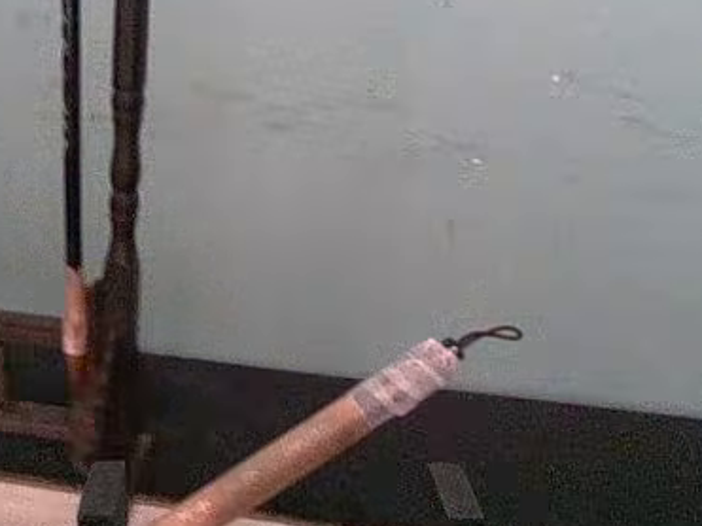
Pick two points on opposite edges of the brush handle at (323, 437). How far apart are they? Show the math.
Actual size ≈ 1.4 cm
Edge pixels: (310, 417), (336, 456)
Size in the image = √((336 − 310)² + (456 − 417)²) = 47 px
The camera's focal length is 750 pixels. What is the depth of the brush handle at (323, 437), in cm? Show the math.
Distance = focal length × actual size / size in the image = 750 × 1.4 / 47 = 22.3 cm
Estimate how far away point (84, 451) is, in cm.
31.1
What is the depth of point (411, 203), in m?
0.47
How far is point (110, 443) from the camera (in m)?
0.33
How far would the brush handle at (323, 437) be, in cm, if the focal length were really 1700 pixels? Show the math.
Distance = focal length × actual size / size in the image = 1700 × 1.4 / 47 = 50.6 cm
